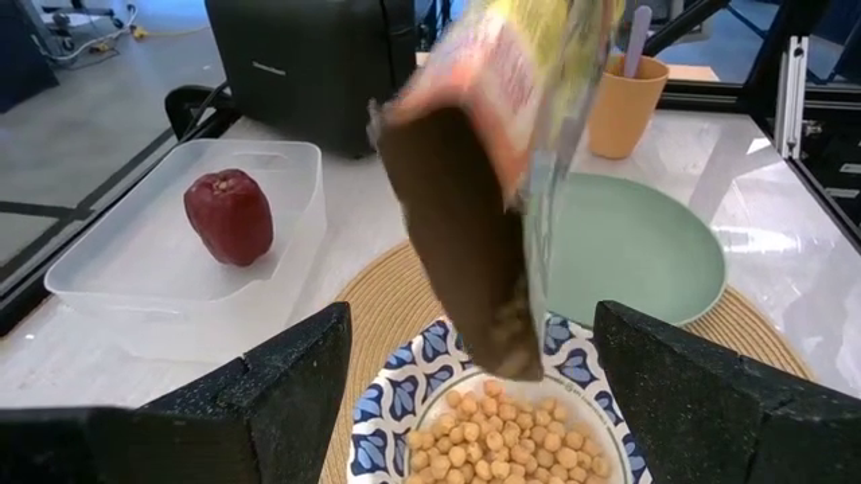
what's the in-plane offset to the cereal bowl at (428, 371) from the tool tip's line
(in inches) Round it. 1 to the left, then 5 down
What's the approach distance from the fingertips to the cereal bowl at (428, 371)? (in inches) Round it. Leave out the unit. 6
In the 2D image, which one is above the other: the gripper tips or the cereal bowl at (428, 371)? the gripper tips
